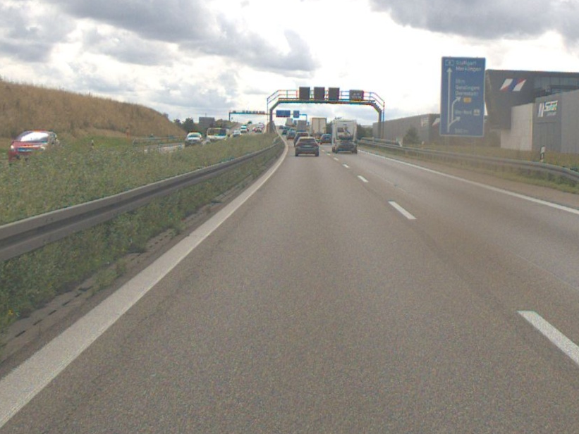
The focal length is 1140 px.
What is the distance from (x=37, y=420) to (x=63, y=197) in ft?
22.3

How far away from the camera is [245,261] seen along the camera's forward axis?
14.5m

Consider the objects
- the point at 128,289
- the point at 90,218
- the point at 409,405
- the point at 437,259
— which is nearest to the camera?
the point at 409,405

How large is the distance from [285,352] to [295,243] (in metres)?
8.52

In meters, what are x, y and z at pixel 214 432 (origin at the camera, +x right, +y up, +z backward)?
(-0.39, -1.07, -6.03)

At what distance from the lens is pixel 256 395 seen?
6.95m

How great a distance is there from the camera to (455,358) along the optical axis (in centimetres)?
792

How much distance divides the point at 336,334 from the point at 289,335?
0.39 meters

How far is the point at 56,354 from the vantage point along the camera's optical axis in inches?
326

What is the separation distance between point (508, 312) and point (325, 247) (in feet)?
20.3

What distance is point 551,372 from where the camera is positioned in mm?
7579

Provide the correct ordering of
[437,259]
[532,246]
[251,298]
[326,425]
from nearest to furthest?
[326,425] < [251,298] < [437,259] < [532,246]

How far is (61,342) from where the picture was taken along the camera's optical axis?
8.70m

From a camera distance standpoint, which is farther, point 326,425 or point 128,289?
point 128,289

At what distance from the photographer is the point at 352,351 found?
8280mm

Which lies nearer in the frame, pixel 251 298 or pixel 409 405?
pixel 409 405

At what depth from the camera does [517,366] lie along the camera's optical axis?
7.79 m

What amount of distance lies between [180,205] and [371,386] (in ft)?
50.6

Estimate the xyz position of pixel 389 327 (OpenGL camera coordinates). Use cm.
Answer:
(82, -87, -937)

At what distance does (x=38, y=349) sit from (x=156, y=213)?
9.79 metres

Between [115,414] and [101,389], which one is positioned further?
[101,389]

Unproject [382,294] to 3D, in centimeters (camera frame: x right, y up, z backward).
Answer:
(93, -73, -1140)

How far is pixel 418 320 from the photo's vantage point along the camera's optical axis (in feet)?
32.5
